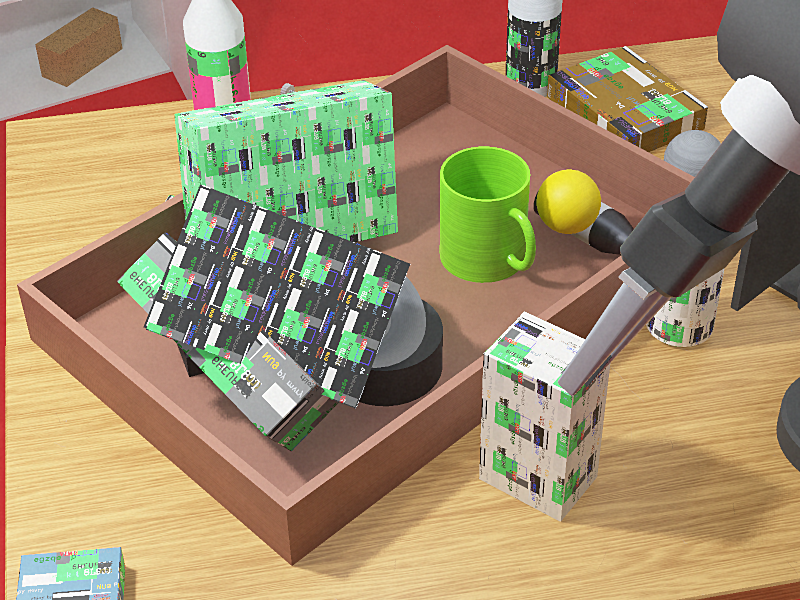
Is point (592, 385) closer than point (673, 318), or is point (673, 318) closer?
point (592, 385)

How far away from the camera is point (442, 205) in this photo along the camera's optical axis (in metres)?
1.51

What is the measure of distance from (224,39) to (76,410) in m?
0.47

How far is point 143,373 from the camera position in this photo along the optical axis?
4.747 ft

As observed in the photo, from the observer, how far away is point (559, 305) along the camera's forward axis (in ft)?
4.61

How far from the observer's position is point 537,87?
5.836 feet

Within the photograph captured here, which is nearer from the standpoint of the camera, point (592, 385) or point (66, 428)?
point (592, 385)

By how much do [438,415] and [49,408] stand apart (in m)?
0.38

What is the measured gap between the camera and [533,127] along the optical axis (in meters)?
1.69

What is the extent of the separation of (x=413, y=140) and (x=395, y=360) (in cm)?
42.3

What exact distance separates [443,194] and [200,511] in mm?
411

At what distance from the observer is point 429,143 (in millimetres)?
1721

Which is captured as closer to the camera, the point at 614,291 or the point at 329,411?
the point at 329,411

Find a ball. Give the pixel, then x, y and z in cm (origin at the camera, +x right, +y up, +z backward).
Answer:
(568, 201), at (17.1, 10.0, -149.7)

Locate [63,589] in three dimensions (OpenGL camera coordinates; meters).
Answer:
(-0.280, -0.241, -1.226)

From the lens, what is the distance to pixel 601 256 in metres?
1.57

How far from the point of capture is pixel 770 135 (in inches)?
36.83

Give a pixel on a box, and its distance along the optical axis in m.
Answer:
[539, 418], 1.240 m

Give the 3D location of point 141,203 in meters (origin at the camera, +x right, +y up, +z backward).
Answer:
(-0.289, 0.108, -1.650)
